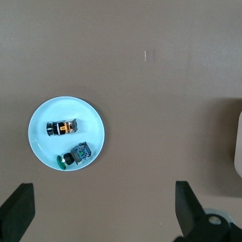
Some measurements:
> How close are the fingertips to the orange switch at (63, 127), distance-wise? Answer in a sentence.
The orange switch at (63, 127) is 42 cm away.
